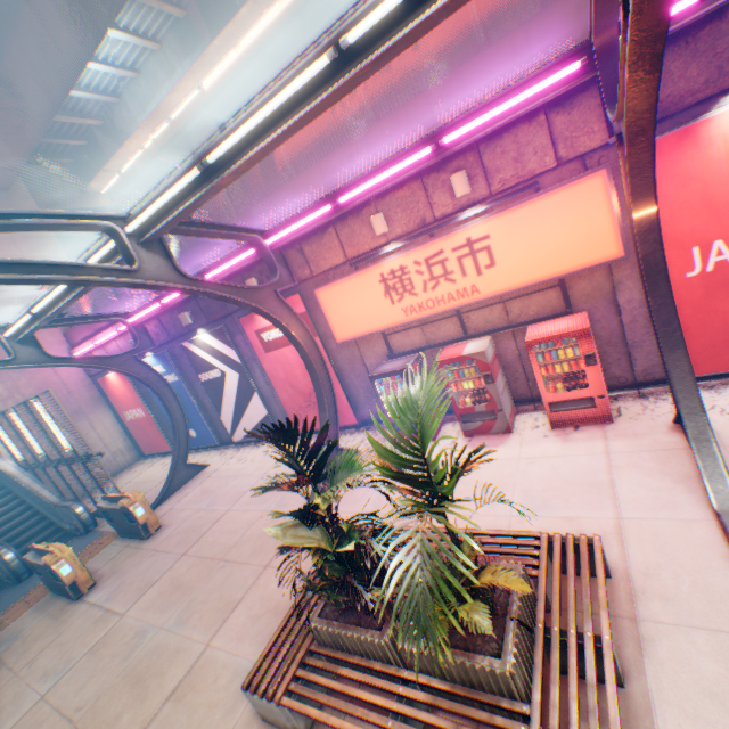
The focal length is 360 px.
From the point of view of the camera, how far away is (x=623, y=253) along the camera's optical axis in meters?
6.52

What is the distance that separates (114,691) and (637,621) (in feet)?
25.2

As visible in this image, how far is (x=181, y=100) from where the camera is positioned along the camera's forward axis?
15688 mm

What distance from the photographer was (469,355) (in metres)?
7.76

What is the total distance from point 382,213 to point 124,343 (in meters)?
12.8

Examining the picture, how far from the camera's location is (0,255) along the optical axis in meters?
16.1

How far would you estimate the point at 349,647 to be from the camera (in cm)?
435

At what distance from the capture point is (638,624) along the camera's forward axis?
3.93 meters

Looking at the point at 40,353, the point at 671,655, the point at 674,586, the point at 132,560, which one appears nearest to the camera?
the point at 671,655

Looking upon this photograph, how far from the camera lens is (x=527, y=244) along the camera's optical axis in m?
7.12

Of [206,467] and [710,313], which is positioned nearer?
[710,313]

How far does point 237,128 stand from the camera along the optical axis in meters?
4.66

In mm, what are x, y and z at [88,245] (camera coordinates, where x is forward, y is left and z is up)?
(21766, 16494, 7108)

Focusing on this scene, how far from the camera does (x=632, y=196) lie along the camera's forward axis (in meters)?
5.04

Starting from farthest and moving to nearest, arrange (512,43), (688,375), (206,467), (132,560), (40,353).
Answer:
(206,467), (40,353), (132,560), (512,43), (688,375)

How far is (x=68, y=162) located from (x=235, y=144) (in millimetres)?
20781

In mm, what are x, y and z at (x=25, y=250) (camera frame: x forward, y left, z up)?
(16859, 15674, 5295)

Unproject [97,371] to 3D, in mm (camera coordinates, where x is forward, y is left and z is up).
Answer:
(17359, 12721, -353)

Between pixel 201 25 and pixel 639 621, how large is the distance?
19758mm

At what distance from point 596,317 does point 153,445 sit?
1891 cm

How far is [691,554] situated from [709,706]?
5.42 ft

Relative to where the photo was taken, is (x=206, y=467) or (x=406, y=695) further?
(x=206, y=467)

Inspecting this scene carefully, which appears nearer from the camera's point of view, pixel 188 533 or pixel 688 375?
pixel 688 375
